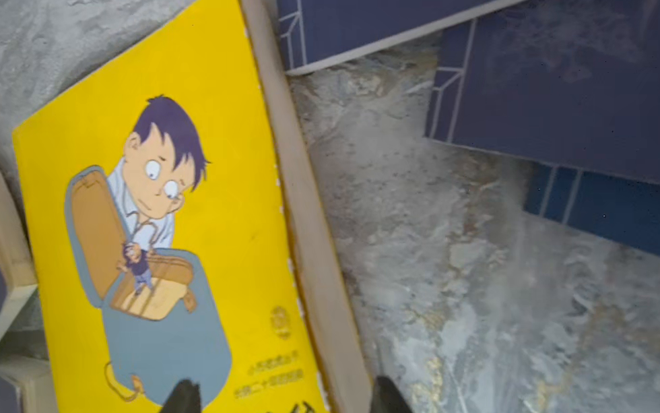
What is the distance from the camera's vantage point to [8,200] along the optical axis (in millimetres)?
221

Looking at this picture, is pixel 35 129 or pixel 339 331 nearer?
pixel 339 331

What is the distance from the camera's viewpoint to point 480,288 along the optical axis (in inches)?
5.74

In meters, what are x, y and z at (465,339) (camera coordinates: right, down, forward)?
(0.040, 0.037, 0.149)

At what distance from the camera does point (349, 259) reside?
16.1 cm

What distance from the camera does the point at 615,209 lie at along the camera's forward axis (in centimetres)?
12.1

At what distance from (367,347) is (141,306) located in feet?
0.292

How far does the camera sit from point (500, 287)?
14.4 centimetres

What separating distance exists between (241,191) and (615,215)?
0.349 ft

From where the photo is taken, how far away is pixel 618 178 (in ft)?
0.396

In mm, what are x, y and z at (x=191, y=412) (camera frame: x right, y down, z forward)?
(-27, 35, 88)

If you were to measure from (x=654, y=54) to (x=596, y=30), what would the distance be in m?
0.013

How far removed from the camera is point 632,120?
10.9cm

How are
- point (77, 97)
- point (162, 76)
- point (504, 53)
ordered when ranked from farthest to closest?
point (77, 97)
point (162, 76)
point (504, 53)

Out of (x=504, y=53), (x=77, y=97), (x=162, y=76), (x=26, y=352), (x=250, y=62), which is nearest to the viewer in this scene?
(x=504, y=53)

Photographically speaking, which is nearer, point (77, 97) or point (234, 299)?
point (234, 299)

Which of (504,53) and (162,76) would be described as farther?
(162,76)

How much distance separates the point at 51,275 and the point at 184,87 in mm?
111

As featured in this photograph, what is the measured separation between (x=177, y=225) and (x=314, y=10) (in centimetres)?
8.9

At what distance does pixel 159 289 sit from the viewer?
0.572ft

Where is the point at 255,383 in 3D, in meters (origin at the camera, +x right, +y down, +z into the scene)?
(-0.026, 0.054, 0.157)

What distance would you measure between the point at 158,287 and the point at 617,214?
0.495ft

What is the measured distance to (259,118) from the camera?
0.477ft
